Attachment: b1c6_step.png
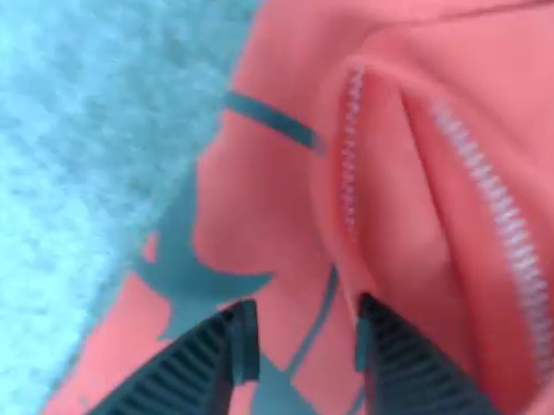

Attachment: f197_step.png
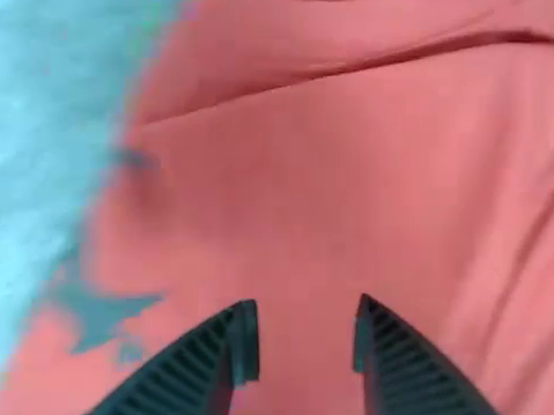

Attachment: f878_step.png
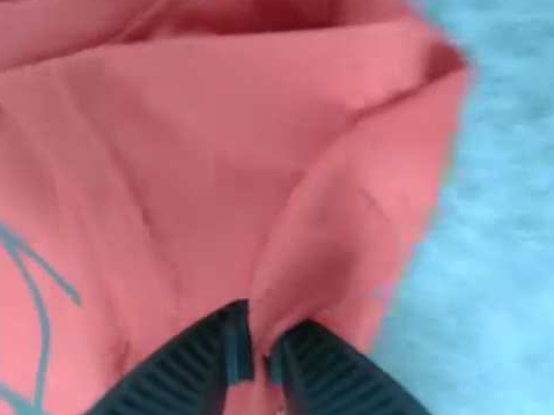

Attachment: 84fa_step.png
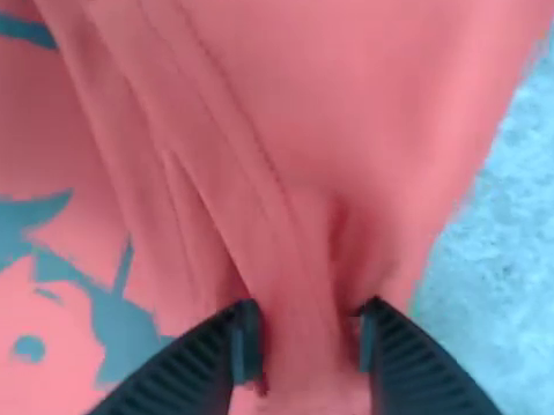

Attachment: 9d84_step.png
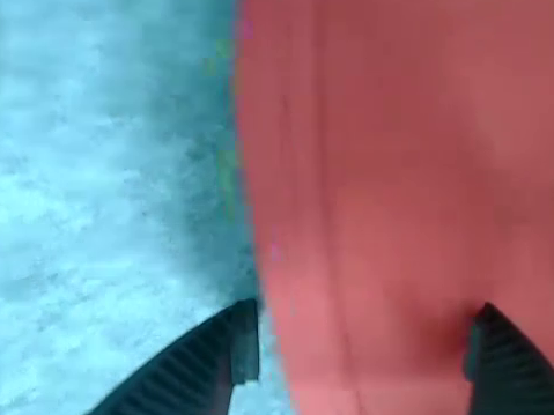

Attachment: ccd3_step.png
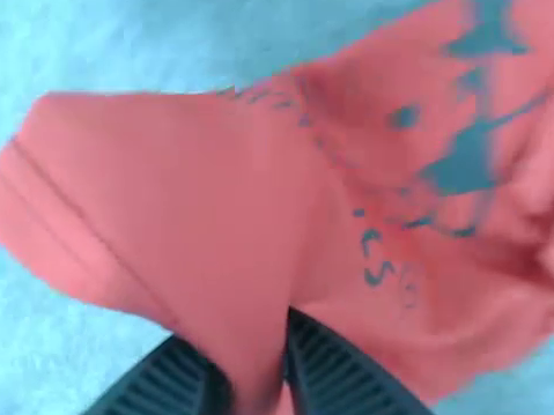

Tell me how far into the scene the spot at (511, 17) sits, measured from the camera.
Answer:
18.2 cm
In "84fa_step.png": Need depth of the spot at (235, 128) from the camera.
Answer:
12.7 cm
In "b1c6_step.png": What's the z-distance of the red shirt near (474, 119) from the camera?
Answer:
13.0 cm
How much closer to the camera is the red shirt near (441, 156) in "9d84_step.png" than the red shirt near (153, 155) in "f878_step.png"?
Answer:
2.8 cm
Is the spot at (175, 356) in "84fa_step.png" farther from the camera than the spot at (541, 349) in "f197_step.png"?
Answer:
no
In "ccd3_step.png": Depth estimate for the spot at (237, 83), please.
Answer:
20.2 cm
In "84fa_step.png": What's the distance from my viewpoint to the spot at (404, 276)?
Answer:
13.8 cm
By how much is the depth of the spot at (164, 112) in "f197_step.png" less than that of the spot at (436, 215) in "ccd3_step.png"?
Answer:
3.5 cm
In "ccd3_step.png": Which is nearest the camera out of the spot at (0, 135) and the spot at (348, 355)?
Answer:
the spot at (348, 355)
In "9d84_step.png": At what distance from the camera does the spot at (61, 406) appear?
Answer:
13.7 cm
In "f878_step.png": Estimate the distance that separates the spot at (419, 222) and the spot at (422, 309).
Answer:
3.0 cm
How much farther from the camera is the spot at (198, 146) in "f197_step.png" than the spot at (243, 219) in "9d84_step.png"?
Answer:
3.7 cm
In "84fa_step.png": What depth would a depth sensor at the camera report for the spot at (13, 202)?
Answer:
13.7 cm
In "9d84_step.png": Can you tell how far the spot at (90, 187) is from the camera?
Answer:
11.3 cm
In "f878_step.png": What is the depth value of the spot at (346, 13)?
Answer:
12.3 cm
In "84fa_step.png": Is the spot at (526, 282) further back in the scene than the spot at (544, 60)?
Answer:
yes
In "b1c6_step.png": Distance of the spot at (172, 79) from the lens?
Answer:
13.7 cm
